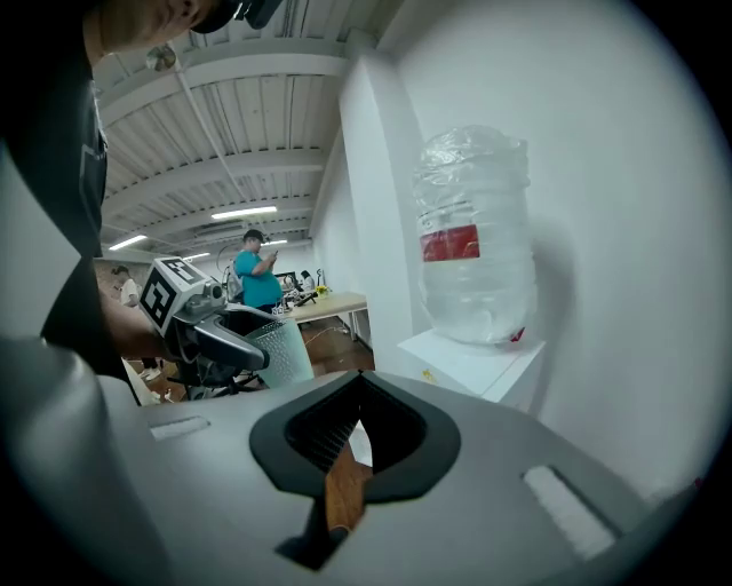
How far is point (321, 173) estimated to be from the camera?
7.997 feet

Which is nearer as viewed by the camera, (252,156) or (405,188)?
(405,188)

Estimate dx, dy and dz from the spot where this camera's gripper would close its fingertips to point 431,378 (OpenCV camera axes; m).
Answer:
(0.167, 0.164, 0.276)

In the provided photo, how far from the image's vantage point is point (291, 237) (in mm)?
4754

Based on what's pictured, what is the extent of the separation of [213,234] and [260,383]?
390.8 cm

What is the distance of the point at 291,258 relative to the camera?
4.794 metres

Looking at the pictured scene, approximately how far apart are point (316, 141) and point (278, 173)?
35.15 inches

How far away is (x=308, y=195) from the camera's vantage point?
3491 mm

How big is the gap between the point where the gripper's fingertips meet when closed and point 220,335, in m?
0.150

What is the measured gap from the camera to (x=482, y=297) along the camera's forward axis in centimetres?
30.1

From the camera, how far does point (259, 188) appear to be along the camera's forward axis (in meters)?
2.704

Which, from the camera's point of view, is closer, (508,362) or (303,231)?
(508,362)

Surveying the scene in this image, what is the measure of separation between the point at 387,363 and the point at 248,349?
3.559 feet

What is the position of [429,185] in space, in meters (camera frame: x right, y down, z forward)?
(0.131, -0.214, 0.315)

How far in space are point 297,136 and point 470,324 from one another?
9.555 ft

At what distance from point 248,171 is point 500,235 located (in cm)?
300.4

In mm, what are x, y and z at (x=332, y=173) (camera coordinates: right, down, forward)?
(-484, -1661, 2182)

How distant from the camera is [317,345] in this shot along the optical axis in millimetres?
2531

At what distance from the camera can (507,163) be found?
0.213m

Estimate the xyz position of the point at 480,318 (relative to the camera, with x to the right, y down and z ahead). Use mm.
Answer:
(236, 60, 316)

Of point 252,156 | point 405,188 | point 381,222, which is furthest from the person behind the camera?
point 252,156

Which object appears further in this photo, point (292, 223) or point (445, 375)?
point (292, 223)

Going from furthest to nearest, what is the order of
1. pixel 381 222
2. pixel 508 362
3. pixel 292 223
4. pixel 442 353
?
pixel 292 223 > pixel 381 222 > pixel 442 353 > pixel 508 362

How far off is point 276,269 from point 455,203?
528.8 centimetres

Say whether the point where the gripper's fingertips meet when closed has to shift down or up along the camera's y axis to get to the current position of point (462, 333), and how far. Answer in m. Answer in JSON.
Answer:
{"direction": "down", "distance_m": 0.047}

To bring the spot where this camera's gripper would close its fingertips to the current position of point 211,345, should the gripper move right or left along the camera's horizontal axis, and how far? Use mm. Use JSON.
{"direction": "left", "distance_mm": 156}

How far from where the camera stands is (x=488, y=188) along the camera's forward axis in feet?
0.792
